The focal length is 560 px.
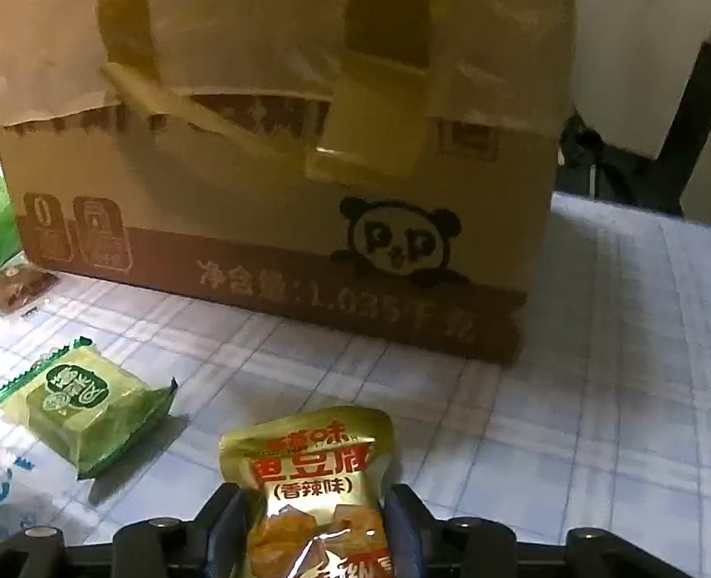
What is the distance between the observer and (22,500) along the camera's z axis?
0.532 ft

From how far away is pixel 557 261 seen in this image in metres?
0.320

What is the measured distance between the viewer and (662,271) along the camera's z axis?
1.036 ft

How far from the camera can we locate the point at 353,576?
107 mm

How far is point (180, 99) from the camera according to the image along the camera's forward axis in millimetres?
213

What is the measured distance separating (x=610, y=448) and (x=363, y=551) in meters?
0.121

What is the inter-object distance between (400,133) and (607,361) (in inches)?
5.68

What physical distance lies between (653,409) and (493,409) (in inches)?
2.79

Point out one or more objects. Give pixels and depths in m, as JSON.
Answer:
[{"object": "small green wrapped snack", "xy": [85, 410], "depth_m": 0.181}, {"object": "blue-checked tabletop", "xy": [693, 391], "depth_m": 0.217}, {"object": "taped brown cardboard box", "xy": [285, 165], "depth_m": 0.218}]

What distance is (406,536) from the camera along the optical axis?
101mm

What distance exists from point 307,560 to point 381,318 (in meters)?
0.139

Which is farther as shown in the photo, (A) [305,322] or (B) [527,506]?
(A) [305,322]

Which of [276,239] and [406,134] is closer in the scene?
[406,134]

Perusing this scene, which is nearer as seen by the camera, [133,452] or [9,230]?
[133,452]

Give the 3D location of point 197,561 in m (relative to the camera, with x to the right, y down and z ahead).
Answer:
(-0.026, 0.045, 0.084)

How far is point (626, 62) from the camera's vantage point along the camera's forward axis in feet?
3.594

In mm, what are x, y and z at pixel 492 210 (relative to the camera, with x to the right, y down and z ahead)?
(49, -29, 200)

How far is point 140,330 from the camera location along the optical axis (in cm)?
25.5
